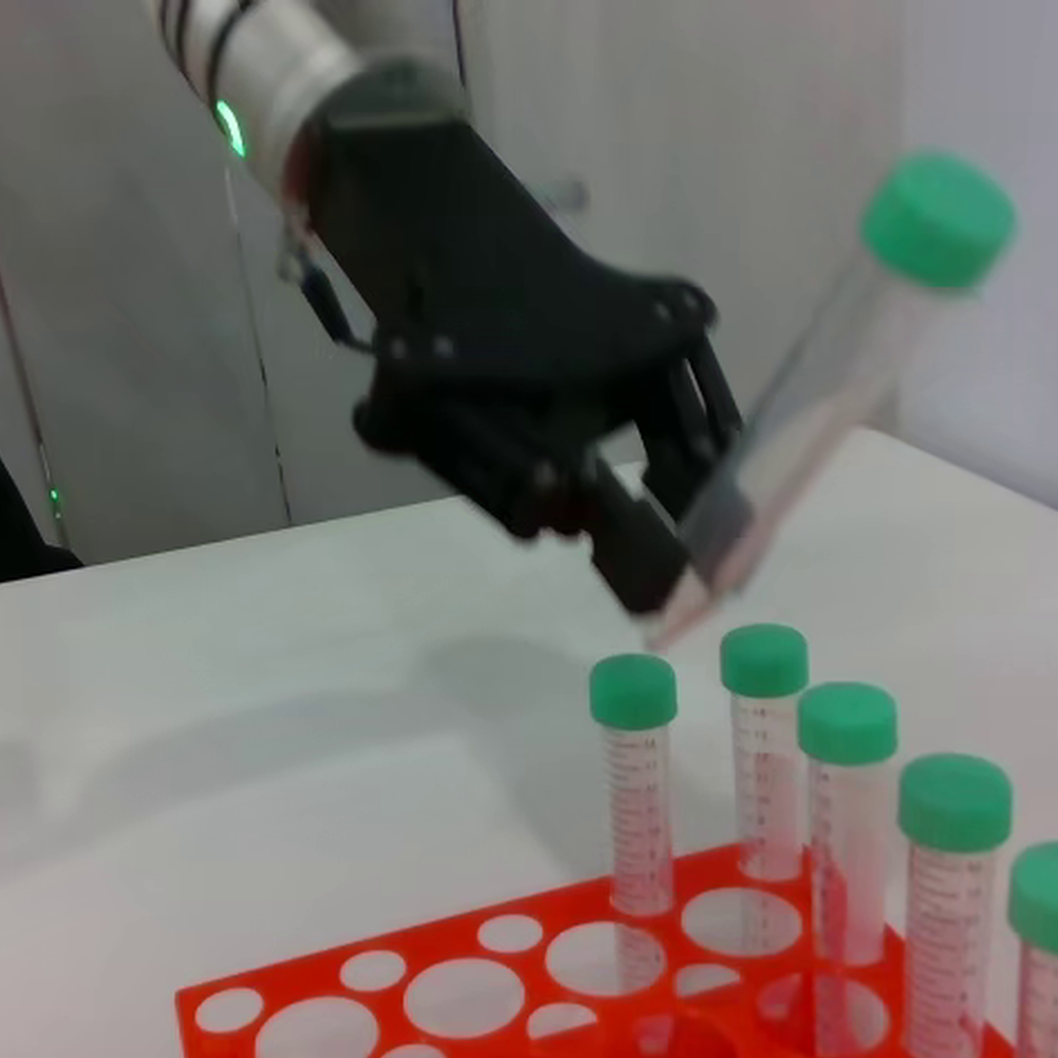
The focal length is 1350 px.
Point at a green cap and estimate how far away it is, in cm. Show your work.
Location: (1056, 875)
Endpoints: (1053, 843), (1053, 953)
Size in pixels = 953 - 843 = 110 px
True size: about 2.1 cm
Distance from the camera = focal length * true size / size in pixels = 1350 * 2.1 / 110 = 25.8 cm
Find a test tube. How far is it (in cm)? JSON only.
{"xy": [956, 796], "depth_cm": 27.8}
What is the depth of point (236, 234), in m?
2.035
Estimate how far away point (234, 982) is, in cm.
37.1
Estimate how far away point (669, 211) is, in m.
1.253
